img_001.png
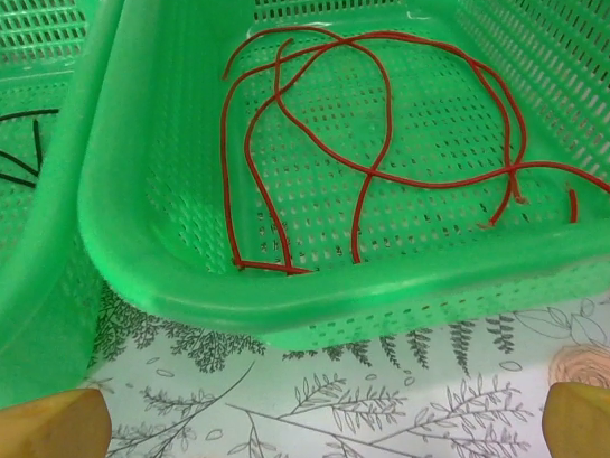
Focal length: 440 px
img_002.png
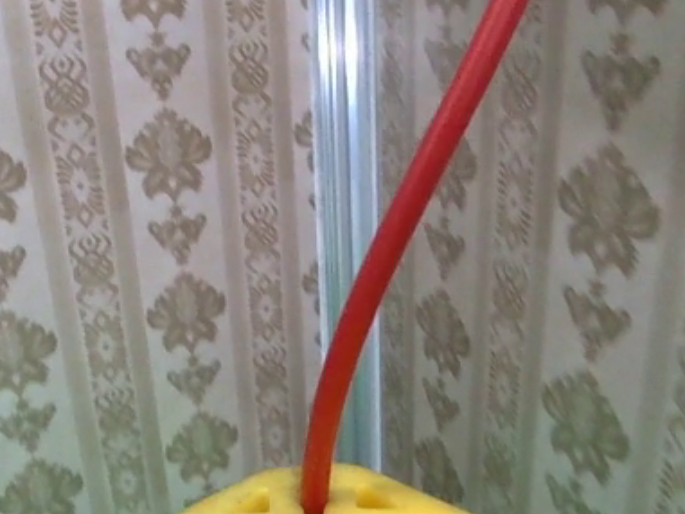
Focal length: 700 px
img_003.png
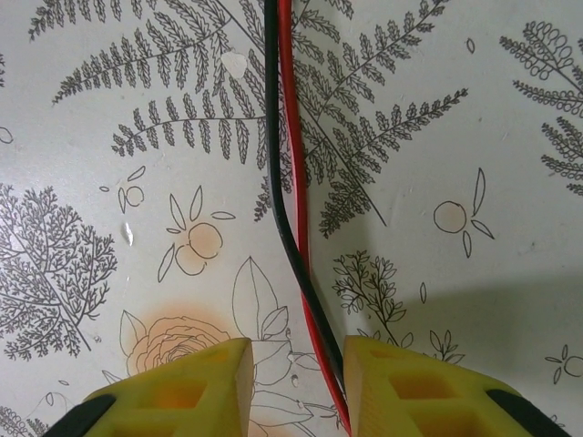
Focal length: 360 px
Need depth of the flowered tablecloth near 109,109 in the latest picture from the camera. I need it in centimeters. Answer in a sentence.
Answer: The flowered tablecloth near 109,109 in the latest picture sits about 9.9 cm away.
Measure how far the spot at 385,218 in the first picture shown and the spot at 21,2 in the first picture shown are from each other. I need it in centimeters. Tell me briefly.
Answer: Approximately 33.5 cm.
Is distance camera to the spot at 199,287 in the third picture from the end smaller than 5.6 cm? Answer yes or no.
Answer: No
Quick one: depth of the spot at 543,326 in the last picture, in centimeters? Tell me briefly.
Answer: Somewhere near 9.2 cm.
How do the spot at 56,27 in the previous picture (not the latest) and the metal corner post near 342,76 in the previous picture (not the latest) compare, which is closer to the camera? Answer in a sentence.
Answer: The closer one is the spot at 56,27 in the previous picture (not the latest).
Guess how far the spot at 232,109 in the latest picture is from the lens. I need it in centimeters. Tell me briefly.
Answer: It's roughly 9.3 cm from the lens.
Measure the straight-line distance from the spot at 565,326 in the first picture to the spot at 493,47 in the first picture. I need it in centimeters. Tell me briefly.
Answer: Just about 22.3 cm.
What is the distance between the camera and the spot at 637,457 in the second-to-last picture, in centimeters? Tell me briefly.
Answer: Roughly 40.1 cm.
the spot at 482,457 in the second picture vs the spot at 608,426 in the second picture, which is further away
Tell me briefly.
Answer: The spot at 482,457 in the second picture is deeper.
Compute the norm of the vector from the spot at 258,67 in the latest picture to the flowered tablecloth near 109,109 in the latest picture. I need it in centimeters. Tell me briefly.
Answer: Just about 4.4 cm.
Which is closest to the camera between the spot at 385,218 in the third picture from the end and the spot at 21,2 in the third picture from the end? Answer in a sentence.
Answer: The spot at 385,218 in the third picture from the end is closer to the camera.
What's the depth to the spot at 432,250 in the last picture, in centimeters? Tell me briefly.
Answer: 9.2 cm, roughly.
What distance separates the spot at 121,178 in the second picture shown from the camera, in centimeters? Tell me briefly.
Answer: Roughly 52.6 cm.
